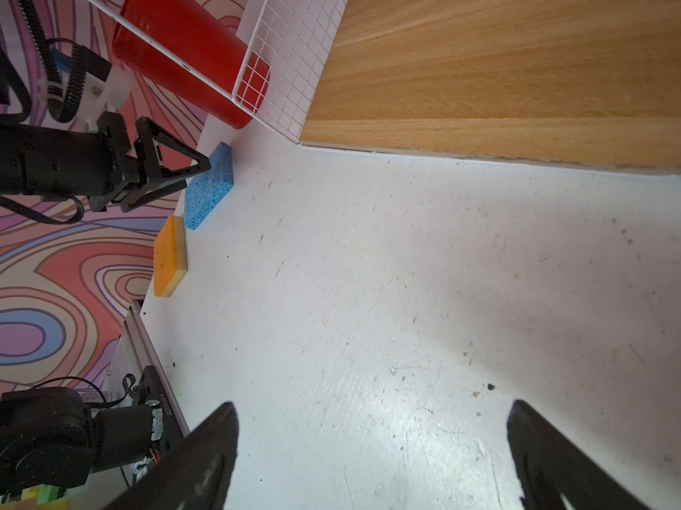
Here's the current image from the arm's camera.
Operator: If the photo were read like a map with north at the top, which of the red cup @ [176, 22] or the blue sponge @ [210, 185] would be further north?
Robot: the red cup
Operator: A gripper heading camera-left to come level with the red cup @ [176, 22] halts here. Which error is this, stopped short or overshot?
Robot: stopped short
